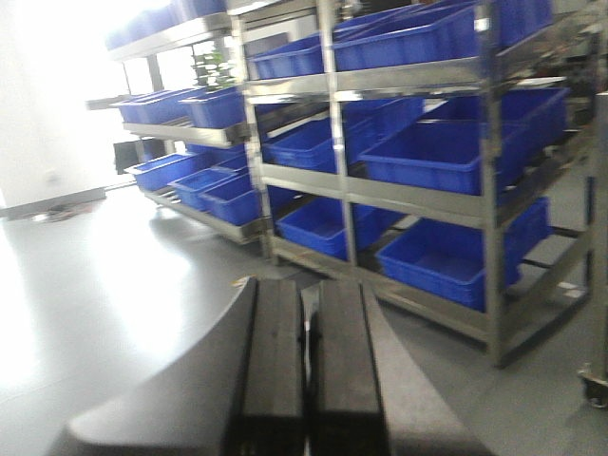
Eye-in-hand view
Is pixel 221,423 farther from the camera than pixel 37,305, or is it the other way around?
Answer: pixel 37,305
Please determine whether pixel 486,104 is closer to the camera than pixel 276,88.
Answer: Yes.
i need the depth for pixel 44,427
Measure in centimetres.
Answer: 151
